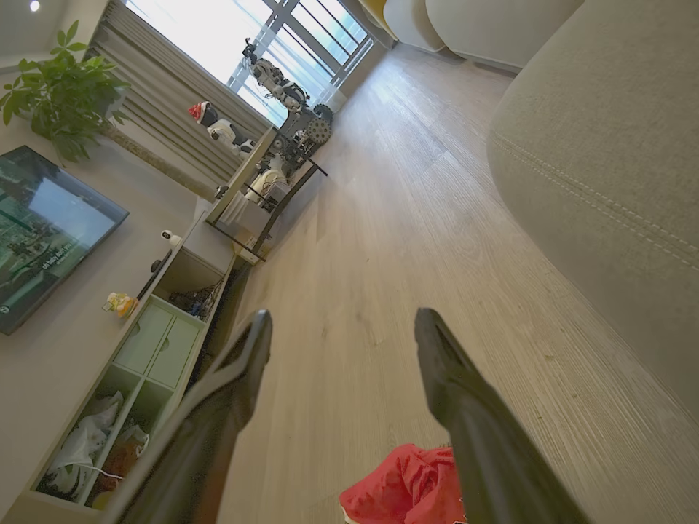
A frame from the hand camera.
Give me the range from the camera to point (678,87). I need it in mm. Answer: 241 mm
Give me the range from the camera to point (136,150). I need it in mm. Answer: 2881 mm
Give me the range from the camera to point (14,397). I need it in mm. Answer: 1500 mm
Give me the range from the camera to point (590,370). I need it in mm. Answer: 522 mm
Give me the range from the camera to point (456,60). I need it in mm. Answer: 1674 mm
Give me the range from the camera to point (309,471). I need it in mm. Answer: 882 mm
